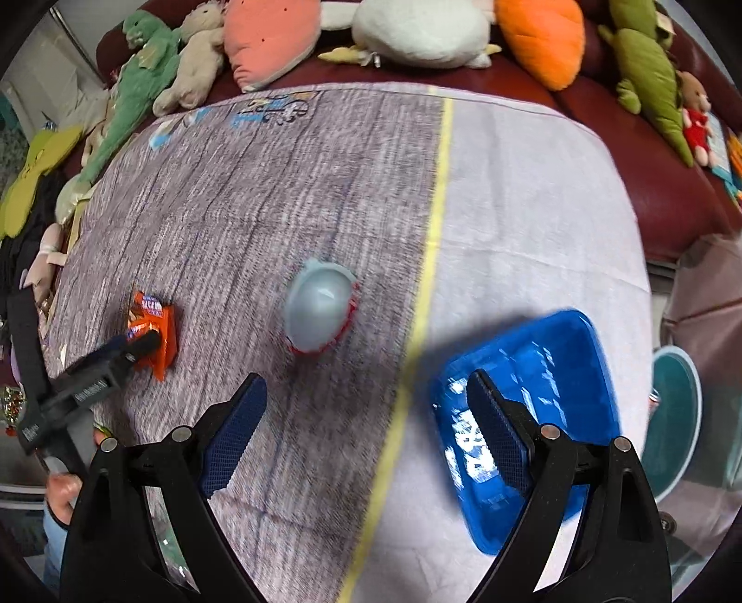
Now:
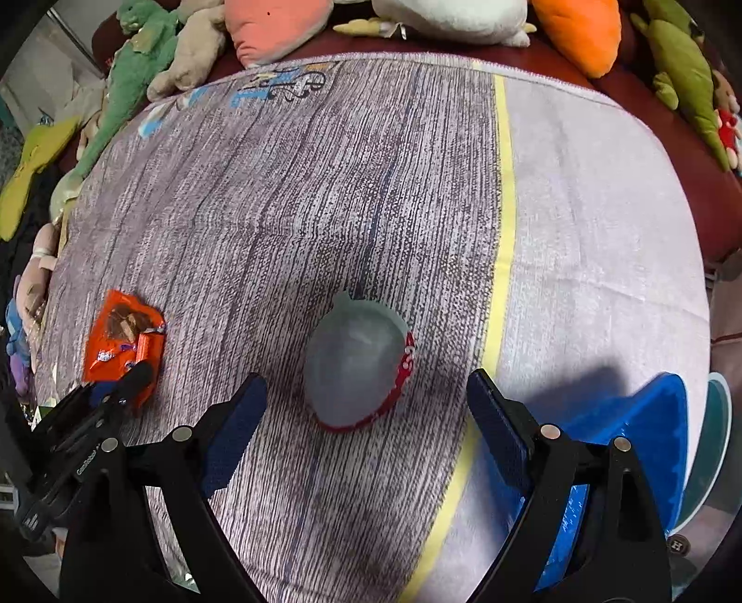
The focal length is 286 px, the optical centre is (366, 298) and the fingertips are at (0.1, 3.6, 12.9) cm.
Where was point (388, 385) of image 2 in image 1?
[342, 317]
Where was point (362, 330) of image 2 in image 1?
[325, 282]
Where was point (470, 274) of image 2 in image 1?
[406, 249]
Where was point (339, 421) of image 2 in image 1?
[308, 347]
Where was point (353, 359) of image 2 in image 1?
[318, 301]
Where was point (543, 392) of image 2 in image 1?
[468, 335]
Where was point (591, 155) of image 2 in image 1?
[523, 158]
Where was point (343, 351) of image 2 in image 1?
[312, 296]
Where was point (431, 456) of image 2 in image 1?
[378, 381]
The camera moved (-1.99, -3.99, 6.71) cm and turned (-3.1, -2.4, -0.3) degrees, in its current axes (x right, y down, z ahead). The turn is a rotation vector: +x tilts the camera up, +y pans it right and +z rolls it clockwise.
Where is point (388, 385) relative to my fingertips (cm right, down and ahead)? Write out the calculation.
Same point in image 1: (342, 317)
Lens distortion: small
Without the rotation = (342, 317) rotated by (3.1, 2.4, 0.3) degrees = (354, 301)
Parallax in y = 301 − 385 = -84 px
Pixels from centre = 301 − 298 = 3 px
Depth = (focal length × move down − pixels from centre × move ahead) ÷ parallax = (286 × (-3.99) − 3 × 6.71) ÷ (-84) = (-1141.14 − 20.13) ÷ (-84) = -1161.27 ÷ (-84) = 13.8 cm
Right of the camera = (x − centre x) × depth ÷ focal length = (388 − 366) × 13.8 ÷ 286 = 1.1 cm
Down from the camera = (y − centre y) × depth ÷ focal length = (385 − 298) × 13.8 ÷ 286 = 4.2 cm
Offset = (right, down, depth) − fingertips = (1.1, 4.2, 13.8) − (0.1, 3.6, 12.9) = (1.0, 0.6, 0.9) cm
Between the fingers? maybe
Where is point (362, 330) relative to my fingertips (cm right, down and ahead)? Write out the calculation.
Same point in image 1: (325, 282)
Lens distortion: small
Without the rotation = (325, 282) rotated by (3.1, 2.4, 0.3) degrees = (337, 266)
Parallax in y = 266 − 330 = -64 px
Pixels from centre = 266 − 298 = -32 px
Depth = (focal length × move down − pixels from centre × move ahead) ÷ parallax = (286 × (-3.99) − (-32) × 6.71) ÷ (-64) = (-1141.14 − (-214.72)) ÷ (-64) = -926.42 ÷ (-64) = 14.5 cm
Right of the camera = (x − centre x) × depth ÷ focal length = (362 − 366) × 14.5 ÷ 286 = -0.2 cm
Down from the camera = (y − centre y) × depth ÷ focal length = (330 − 298) × 14.5 ÷ 286 = 1.6 cm
Offset = (right, down, depth) − fingertips = (-0.2, 1.6, 14.5) − (0.1, 3.6, 12.9) = (-0.3, -2.0, 1.6) cm
Between the fingers? no
